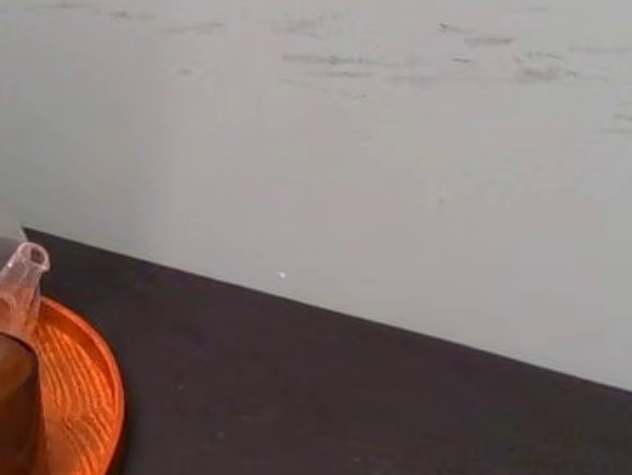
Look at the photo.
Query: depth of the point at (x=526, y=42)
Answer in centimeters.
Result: About 38.6 centimeters.
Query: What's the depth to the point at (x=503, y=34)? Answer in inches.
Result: About 15.3 inches.
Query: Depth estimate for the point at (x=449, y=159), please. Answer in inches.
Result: About 16.5 inches.
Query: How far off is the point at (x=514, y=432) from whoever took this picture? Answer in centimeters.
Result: About 35.3 centimeters.
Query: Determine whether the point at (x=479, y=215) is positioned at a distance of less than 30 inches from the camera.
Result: Yes.
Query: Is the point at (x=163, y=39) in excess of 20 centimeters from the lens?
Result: Yes.
